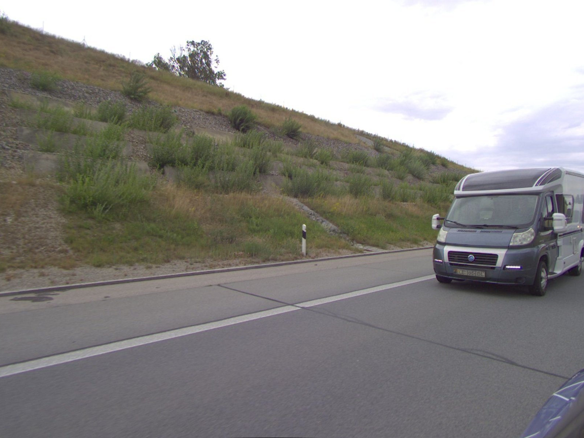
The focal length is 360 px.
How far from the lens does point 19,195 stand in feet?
33.9

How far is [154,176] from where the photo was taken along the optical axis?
1500 cm

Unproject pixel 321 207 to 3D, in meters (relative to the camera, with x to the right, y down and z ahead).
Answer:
(1.51, -0.57, 19.05)

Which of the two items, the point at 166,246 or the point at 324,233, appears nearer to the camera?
the point at 166,246

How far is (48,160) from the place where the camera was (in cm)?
1442

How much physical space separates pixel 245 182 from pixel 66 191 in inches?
369

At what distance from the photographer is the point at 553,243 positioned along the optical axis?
754 cm

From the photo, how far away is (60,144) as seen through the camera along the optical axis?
16.6 metres

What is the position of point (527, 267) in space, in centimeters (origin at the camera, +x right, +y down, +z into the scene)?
(443, 88, 707)

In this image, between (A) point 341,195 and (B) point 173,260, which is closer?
(B) point 173,260

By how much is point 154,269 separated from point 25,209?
14.7ft

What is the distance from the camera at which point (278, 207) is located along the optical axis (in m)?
16.7

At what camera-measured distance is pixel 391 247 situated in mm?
16254

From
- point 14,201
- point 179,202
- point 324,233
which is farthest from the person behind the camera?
point 324,233

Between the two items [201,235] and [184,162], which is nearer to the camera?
[201,235]

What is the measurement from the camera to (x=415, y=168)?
46.0m

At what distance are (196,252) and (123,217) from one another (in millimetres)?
2850

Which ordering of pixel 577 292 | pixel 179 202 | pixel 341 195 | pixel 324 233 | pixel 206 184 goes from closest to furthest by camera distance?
pixel 577 292, pixel 179 202, pixel 324 233, pixel 206 184, pixel 341 195

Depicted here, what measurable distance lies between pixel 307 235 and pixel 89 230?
8.08 m

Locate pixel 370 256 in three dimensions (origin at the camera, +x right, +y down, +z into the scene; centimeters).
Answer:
(295, 136, 1386)

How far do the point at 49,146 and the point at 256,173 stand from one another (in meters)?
9.61

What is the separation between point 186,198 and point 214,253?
416cm

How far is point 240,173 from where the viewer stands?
19763 mm
